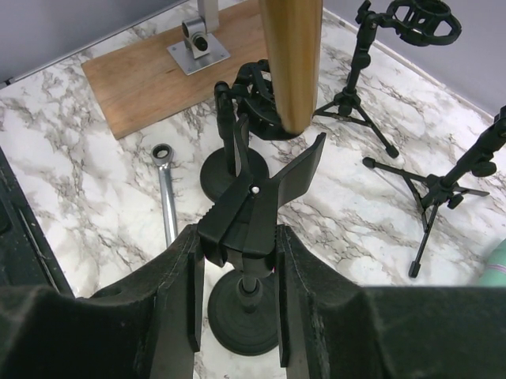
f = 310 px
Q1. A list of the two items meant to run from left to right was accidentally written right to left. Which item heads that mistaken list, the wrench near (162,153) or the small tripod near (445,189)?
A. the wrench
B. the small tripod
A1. B. the small tripod

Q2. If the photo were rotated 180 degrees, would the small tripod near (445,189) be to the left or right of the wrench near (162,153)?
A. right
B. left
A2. B. left

